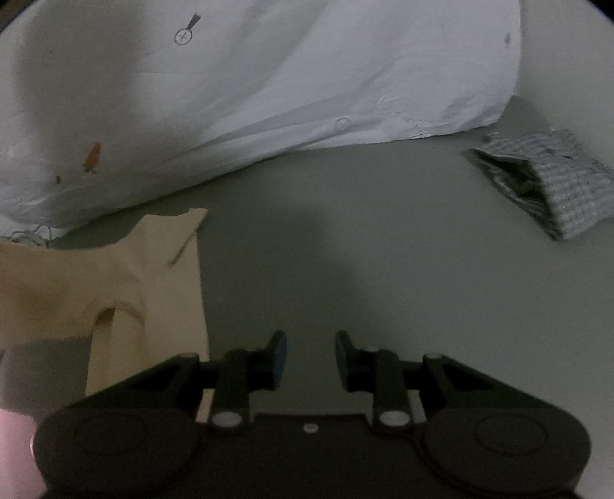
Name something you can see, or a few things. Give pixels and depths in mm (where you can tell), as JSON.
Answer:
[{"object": "small garment", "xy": [115, 284]}, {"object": "big white printed sheet", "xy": [269, 77], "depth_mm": 377}]

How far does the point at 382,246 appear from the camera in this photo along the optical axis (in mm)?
323

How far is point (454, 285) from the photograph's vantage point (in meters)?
0.270

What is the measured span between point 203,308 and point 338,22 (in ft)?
1.500

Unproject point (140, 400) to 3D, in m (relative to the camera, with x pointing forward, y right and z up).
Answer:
(0.056, -0.043, -0.033)

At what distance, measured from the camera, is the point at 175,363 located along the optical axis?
3.22 inches

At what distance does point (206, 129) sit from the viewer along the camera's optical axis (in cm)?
42.0

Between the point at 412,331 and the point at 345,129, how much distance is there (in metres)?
0.385

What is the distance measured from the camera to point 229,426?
5.2 centimetres

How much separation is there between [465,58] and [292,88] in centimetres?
33.7

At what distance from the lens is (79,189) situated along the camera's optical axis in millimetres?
441

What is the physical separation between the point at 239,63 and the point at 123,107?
20.8 centimetres

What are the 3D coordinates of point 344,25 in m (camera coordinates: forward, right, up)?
(0.327, 0.049, 0.377)

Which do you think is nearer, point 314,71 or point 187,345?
point 187,345

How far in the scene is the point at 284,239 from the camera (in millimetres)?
362

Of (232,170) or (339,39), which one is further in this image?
(232,170)

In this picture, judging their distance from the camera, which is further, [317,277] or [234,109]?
[234,109]

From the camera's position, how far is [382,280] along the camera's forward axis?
0.292 metres
